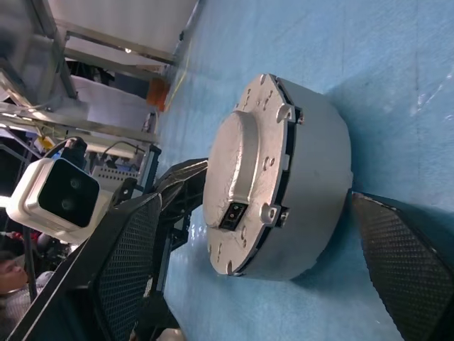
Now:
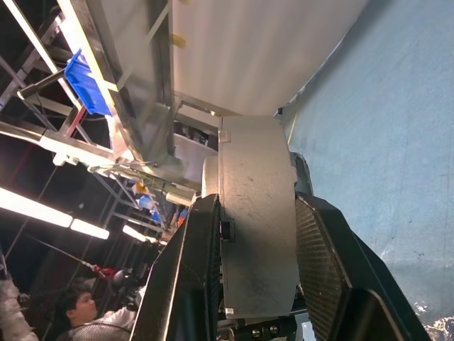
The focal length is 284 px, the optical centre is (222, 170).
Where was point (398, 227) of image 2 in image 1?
hidden
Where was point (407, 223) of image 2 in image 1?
hidden
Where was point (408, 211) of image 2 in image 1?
hidden
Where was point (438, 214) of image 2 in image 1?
hidden
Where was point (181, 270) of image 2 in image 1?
on the gripper
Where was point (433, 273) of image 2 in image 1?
hidden
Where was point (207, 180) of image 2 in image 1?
moved
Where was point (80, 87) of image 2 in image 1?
out of view
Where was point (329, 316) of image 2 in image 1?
on the gripper
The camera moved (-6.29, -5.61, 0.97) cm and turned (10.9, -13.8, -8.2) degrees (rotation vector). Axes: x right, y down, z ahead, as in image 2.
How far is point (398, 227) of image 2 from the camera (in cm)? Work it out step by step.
Match in image 1: hidden, so can't triangulate
Depth by eye ≈ 32.7 cm
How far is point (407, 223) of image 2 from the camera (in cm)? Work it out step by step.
Match in image 1: hidden, so can't triangulate
Depth by eye ≈ 31.6 cm
